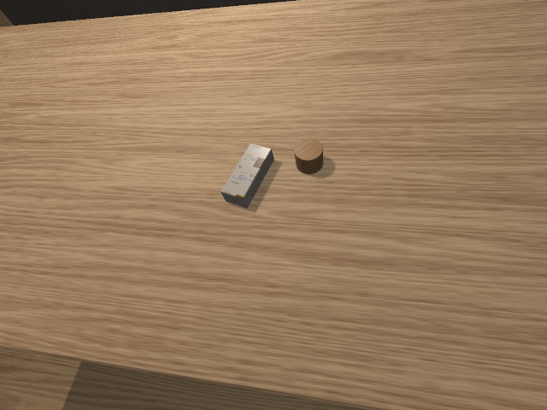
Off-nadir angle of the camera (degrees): 32
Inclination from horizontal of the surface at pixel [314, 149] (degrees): 0
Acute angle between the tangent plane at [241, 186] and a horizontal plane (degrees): 0
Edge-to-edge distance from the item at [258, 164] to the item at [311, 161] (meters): 0.028
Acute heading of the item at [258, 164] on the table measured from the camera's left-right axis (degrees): 65
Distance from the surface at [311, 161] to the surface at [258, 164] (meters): 0.061
